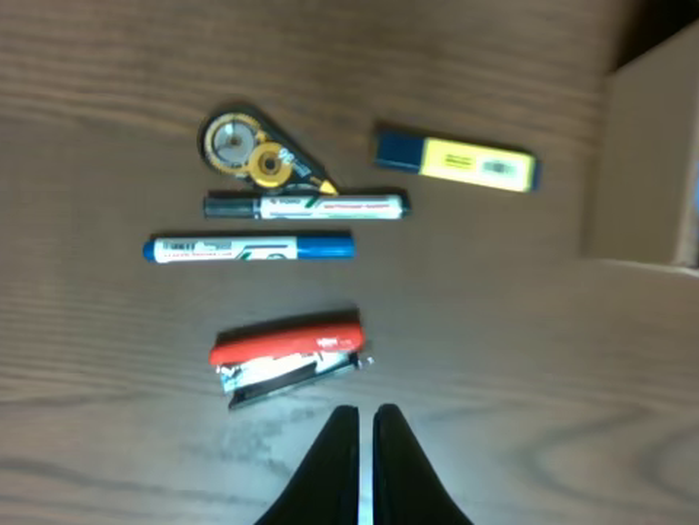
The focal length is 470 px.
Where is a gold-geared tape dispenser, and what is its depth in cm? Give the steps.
Pixel: (248, 150)
Opposite edges: (249, 181), (287, 138)
Size in the image = sqrt((287 - 249)^2 + (181 - 138)^2) = 57 px
True size: about 3.9 cm
Distance = focal length * true size / size in the image = 470 * 3.9 / 57 = 32.2 cm
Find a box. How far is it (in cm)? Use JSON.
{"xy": [698, 117], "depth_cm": 24.7}
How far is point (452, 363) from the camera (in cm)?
34.0
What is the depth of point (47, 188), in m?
0.315
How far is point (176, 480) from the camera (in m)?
0.330
